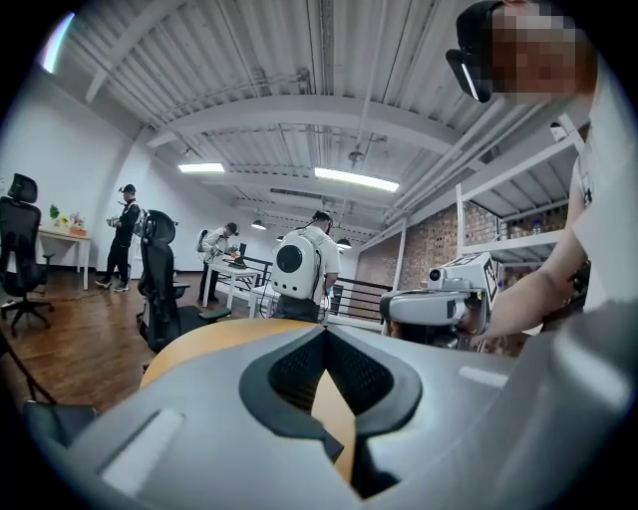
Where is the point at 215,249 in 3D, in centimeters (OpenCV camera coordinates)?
(-195.0, -9.4, 247.8)

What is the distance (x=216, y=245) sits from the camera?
249.7 cm

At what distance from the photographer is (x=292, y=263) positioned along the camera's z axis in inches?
38.16

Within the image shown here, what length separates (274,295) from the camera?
4.987 ft

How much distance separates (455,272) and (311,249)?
88.6 cm

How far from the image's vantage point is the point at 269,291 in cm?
159.5

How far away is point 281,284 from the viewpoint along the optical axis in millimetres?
997

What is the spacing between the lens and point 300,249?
1.00m

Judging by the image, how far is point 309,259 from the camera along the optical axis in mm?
1001

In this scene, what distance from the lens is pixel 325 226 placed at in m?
1.33

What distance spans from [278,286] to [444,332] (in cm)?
97.6

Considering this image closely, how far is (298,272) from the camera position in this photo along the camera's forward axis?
0.98 meters

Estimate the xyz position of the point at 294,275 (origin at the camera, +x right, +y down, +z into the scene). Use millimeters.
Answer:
(-171, 139, 981)

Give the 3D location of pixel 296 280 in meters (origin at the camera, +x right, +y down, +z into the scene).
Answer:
(-0.159, 0.172, 0.982)
